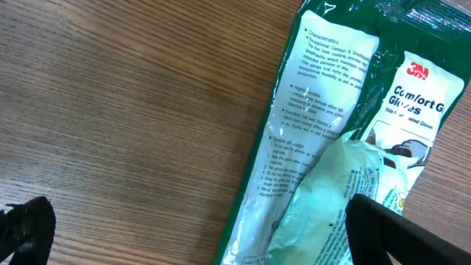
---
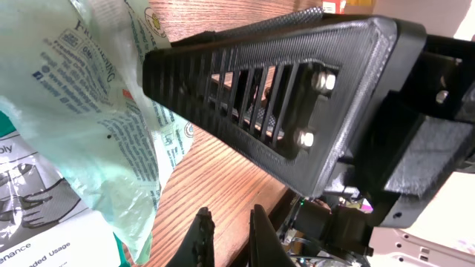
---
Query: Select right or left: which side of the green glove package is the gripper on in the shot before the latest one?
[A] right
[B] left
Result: [B]
